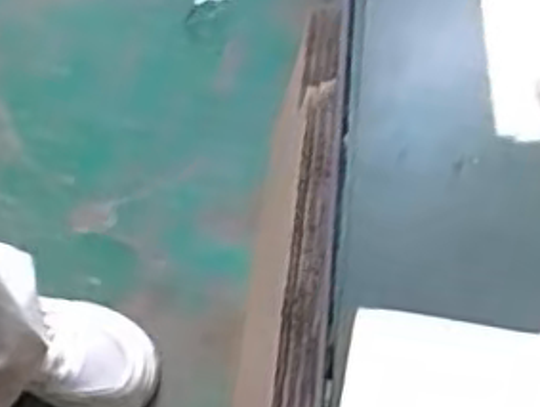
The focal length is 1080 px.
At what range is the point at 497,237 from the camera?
29.5 cm

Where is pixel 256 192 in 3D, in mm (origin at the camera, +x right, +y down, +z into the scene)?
(-13, -11, 1100)

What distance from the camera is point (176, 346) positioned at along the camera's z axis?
42.17 inches

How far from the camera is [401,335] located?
291mm

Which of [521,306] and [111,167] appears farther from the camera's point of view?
[111,167]

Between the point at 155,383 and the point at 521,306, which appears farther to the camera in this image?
the point at 155,383

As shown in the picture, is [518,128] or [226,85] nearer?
[518,128]

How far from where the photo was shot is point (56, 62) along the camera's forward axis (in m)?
1.186

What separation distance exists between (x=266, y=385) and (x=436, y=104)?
780 mm

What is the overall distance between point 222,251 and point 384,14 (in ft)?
2.592

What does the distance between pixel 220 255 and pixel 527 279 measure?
32.07 inches

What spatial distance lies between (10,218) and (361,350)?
0.894 metres

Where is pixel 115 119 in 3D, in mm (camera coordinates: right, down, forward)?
(-164, -88, 1162)

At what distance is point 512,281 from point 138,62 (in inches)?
36.40

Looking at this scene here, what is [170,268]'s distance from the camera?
1.104 m

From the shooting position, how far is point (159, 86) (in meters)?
1.164

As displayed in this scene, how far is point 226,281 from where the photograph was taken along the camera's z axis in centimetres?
108.6

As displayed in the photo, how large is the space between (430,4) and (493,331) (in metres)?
0.095

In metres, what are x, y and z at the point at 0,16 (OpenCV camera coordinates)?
(-0.291, -0.202, 1.201)

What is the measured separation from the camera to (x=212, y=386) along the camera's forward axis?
3.477 ft

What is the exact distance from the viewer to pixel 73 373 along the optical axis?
1.022 m
